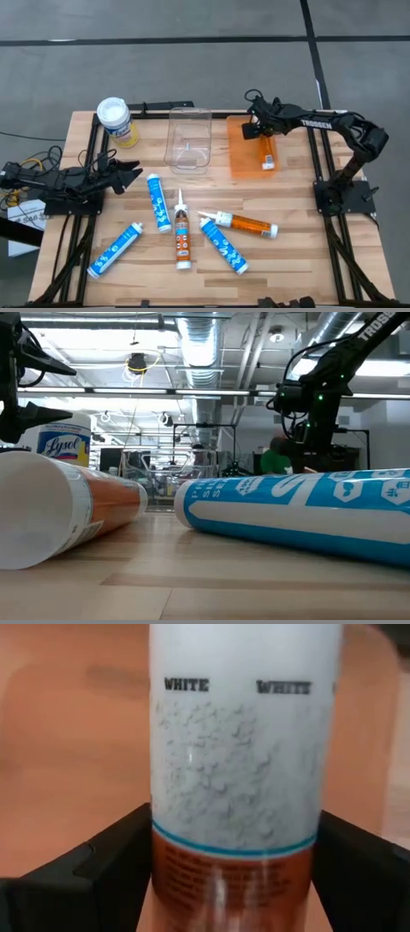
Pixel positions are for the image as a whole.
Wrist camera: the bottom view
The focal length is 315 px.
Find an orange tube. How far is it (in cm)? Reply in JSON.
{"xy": [245, 729], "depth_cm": 6.6}
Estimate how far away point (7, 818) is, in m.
0.167
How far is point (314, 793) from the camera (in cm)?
7.6
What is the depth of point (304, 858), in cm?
7.7
